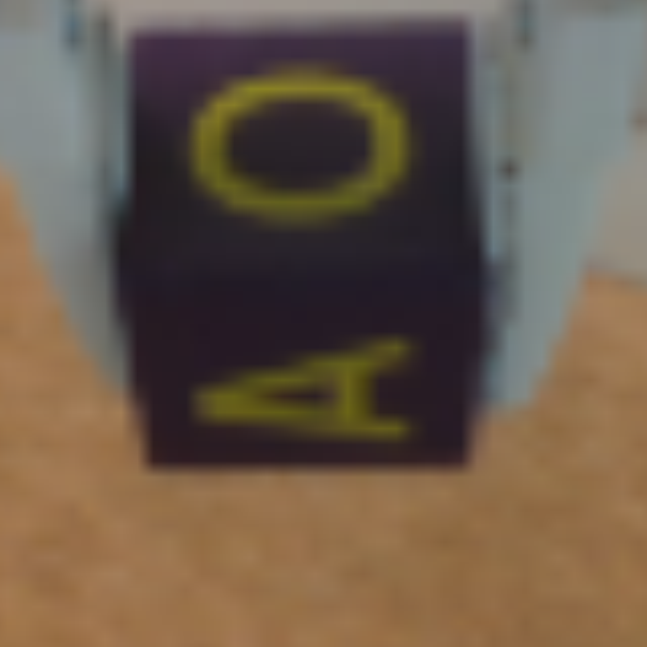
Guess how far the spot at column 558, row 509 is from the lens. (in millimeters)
about 425 millimeters
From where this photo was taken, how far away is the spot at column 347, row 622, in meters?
about 0.40 meters
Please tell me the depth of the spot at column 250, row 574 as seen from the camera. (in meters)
about 0.40 meters
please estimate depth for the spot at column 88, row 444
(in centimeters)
about 41 centimeters
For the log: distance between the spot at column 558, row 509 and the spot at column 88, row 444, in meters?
about 0.12 meters
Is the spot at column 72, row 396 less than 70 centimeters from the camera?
yes
